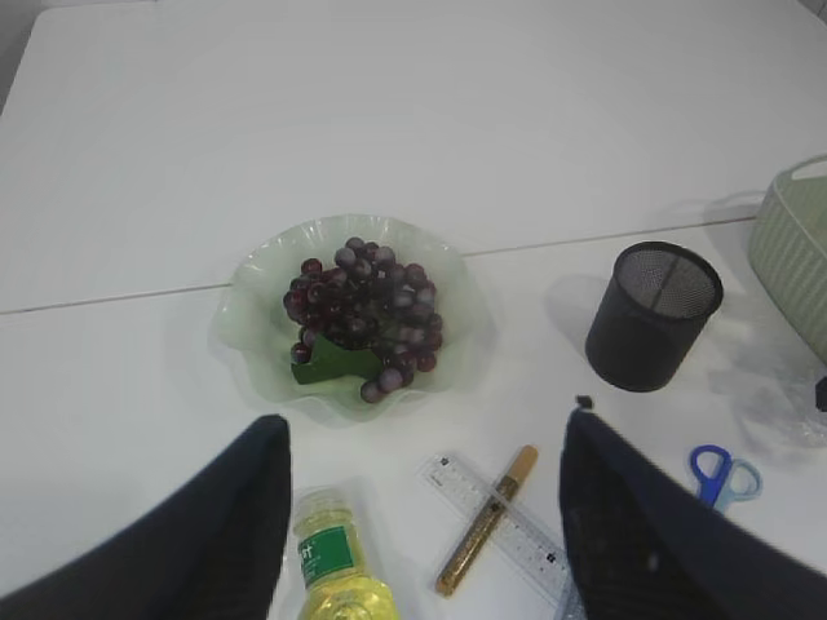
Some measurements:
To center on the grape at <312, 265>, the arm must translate left.
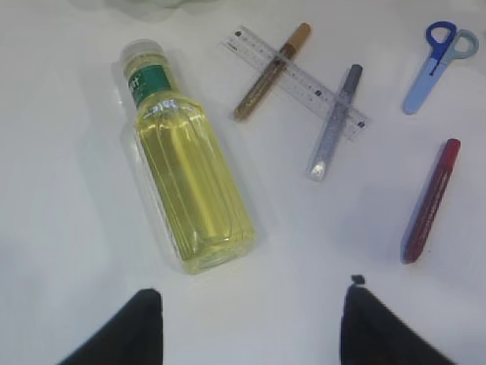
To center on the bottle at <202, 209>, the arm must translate left.
